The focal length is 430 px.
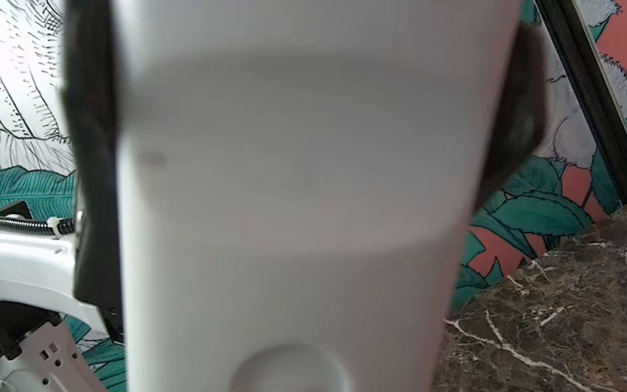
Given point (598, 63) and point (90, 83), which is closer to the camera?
point (90, 83)

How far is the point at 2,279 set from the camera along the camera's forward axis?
285 millimetres

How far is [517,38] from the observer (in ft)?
0.19

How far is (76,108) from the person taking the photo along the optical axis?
4.9cm

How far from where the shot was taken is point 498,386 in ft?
1.72

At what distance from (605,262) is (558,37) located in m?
0.34

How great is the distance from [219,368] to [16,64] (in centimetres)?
72.7

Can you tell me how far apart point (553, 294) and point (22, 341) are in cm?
64.7

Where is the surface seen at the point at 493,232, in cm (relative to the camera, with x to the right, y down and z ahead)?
(30.3, 6.2, 77.4)

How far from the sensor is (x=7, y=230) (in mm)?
307

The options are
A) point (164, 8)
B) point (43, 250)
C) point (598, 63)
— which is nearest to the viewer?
point (164, 8)

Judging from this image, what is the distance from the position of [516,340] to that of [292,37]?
0.62 m

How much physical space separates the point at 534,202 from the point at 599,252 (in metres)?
0.14

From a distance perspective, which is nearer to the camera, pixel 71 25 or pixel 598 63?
pixel 71 25

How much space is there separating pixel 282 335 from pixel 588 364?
55.1 centimetres

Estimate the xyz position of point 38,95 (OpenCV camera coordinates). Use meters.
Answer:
(-0.422, -0.143, 0.611)

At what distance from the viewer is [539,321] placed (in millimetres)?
589

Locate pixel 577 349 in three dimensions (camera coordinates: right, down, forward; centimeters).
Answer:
(29.8, 16.6, 51.9)

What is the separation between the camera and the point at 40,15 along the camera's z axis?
596 mm

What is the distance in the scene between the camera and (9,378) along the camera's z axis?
33.6 cm

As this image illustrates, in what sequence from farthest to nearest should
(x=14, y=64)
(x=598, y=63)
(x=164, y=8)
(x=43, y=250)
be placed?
(x=598, y=63) > (x=14, y=64) > (x=43, y=250) > (x=164, y=8)

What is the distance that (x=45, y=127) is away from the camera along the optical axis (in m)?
0.62

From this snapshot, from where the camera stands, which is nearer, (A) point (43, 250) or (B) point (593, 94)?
(A) point (43, 250)
